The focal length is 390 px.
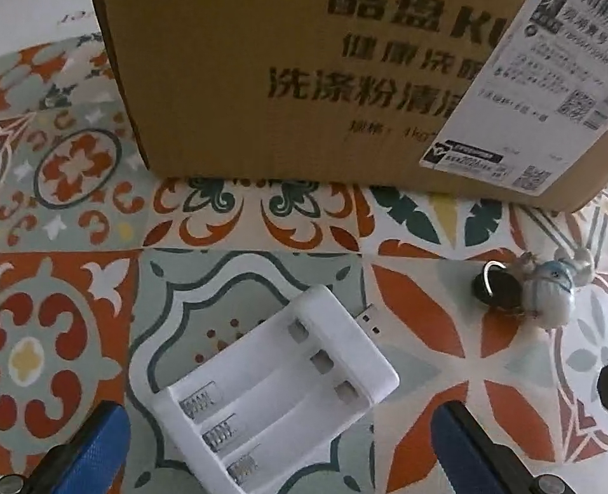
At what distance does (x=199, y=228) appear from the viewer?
0.16m

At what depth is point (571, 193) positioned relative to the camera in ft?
0.57

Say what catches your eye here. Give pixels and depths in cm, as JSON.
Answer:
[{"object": "white battery charger", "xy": [276, 397], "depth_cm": 12.5}]

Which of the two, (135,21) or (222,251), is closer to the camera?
(135,21)

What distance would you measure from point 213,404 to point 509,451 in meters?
0.09

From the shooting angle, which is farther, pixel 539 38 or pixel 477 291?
pixel 477 291

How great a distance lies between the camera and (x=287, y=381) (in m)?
0.13

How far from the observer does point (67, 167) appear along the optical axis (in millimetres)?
173

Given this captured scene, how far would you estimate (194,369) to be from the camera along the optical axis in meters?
0.13

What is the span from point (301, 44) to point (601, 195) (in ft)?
0.77

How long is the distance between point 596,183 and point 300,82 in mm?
164

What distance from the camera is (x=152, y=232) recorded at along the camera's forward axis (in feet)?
0.52

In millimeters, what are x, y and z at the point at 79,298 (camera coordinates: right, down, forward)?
(-92, 19, 141)

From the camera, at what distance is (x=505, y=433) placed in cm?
13.4

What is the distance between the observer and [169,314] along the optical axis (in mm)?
143

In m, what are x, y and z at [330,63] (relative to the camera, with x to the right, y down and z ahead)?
(0.009, -0.060, 0.117)

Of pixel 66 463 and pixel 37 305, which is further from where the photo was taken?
pixel 37 305

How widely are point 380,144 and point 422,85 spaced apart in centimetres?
3.3
